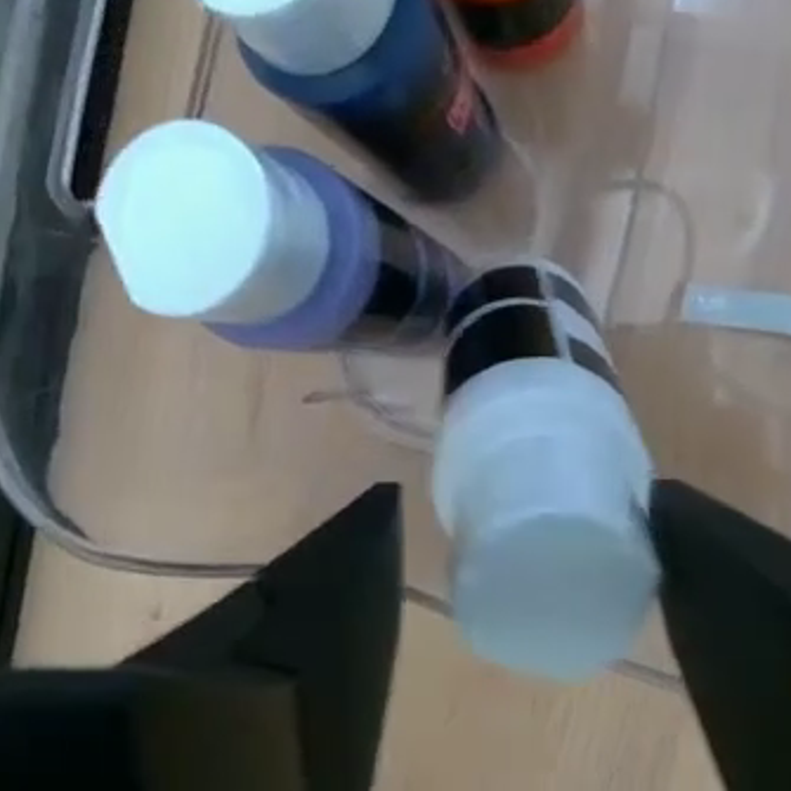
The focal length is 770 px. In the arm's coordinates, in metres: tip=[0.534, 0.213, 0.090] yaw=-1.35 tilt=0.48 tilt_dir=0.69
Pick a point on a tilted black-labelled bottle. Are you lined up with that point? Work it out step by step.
Tilted black-labelled bottle: at (520, 331)
Going straight down, the gripper lands at: (520, 506)
Error right in the image ≈ -0.002 m
Error up in the image ≈ 0.027 m
Image right, in the arm's axes = (cos(yaw), sin(yaw)) = (cos(-1.35), sin(-1.35)) = (0.219, -0.976)
Image up, in the arm's axes = (-sin(yaw), cos(yaw)) = (0.976, 0.219)
Move = error right × image right + error up × image up = -0.002 × (0.219, -0.976) + 0.027 × (0.976, 0.219) = (0.026, 0.008) m
Target = tip + move = (0.534, 0.213) + (0.026, 0.008) = (0.560, 0.221) m
Length of the move = √(0.026² + 0.008²) = 0.027 m
Lined up (within 0.02 m)? 0.027 ≥ 0.02, so no
